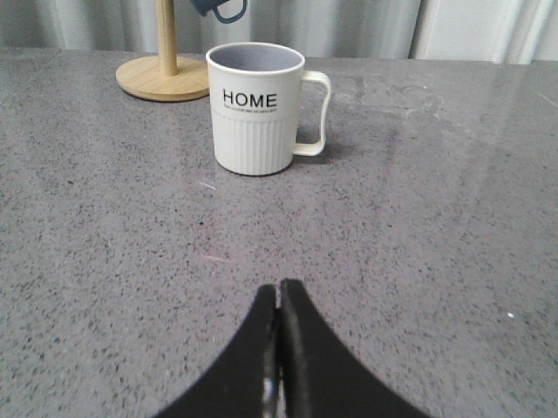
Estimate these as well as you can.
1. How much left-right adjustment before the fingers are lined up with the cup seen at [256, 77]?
1.6 centimetres to the left
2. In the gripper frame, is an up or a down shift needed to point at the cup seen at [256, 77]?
Up
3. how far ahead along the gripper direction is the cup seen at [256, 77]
About 22.6 centimetres
